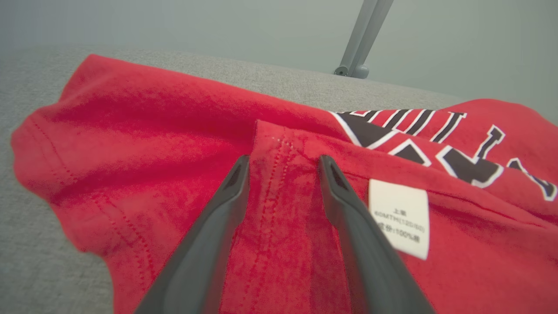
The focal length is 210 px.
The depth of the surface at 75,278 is 84mm.
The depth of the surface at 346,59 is 550mm.
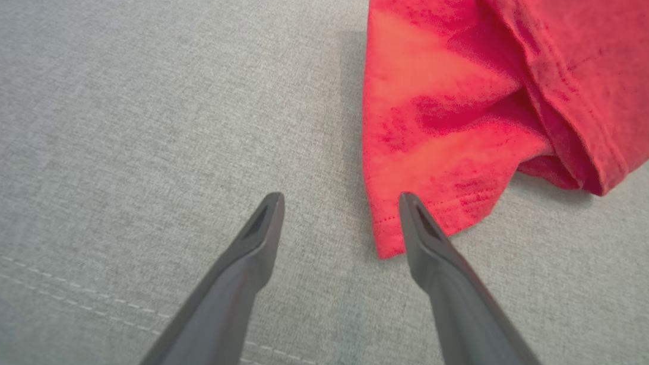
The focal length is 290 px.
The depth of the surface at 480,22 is 174mm.
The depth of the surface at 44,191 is 129mm.
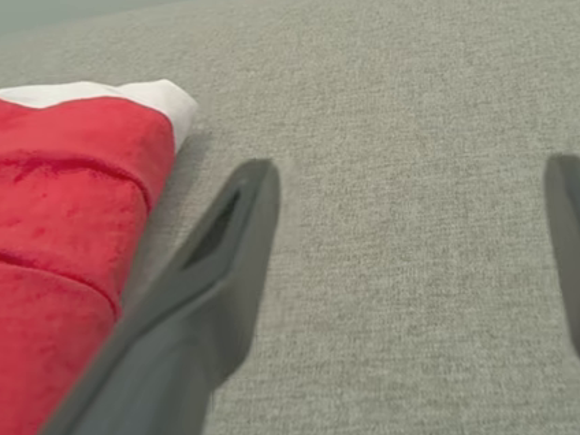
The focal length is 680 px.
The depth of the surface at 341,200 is 248mm.
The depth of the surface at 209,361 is 84mm.
